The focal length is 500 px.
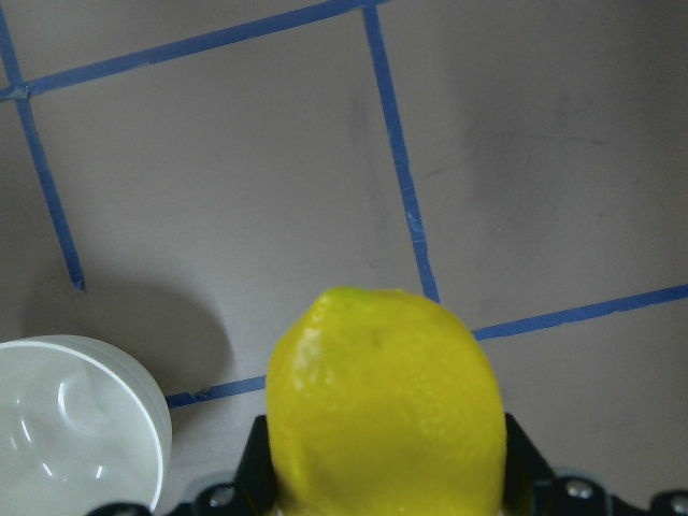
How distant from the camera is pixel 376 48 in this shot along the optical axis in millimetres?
325

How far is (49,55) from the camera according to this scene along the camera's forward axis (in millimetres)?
331

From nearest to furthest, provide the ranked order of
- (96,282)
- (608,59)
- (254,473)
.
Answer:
(254,473) < (608,59) < (96,282)

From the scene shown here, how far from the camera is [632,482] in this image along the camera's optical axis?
0.372 m

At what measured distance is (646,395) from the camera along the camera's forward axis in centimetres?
36.0

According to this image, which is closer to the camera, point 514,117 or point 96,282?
point 514,117

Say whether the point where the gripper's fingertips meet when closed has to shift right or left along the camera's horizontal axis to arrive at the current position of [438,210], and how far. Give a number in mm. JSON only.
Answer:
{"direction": "right", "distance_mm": 51}

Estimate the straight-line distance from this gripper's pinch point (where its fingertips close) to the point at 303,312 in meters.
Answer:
0.202

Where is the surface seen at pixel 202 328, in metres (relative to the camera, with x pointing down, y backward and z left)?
(0.051, -0.361, 0.104)

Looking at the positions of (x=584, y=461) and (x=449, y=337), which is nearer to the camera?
(x=449, y=337)

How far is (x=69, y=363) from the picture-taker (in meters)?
0.368

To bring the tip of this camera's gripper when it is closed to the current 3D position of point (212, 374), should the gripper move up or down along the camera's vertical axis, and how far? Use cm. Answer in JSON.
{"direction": "down", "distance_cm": 2.8}

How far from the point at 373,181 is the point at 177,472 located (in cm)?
26.6

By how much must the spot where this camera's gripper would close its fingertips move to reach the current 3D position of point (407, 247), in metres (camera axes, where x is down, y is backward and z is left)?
(-0.065, -0.186, -0.031)

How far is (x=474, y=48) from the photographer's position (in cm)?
32.3

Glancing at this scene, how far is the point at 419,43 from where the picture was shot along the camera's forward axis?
1.060 ft

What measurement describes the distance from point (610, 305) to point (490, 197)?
4.52 inches

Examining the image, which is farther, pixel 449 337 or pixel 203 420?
pixel 203 420

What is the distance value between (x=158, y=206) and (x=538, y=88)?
267 millimetres

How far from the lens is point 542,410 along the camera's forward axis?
14.33 inches

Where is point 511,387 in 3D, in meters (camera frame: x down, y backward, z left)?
(0.094, -0.362, -0.119)

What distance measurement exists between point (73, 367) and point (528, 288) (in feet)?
1.096

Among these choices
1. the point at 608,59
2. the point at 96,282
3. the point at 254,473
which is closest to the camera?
the point at 254,473

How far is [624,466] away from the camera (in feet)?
1.214

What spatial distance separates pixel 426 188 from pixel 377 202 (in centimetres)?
3.4

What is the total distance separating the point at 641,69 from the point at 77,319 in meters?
0.423

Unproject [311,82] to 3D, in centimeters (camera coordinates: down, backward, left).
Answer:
(-11.6, -32.9, 2.3)
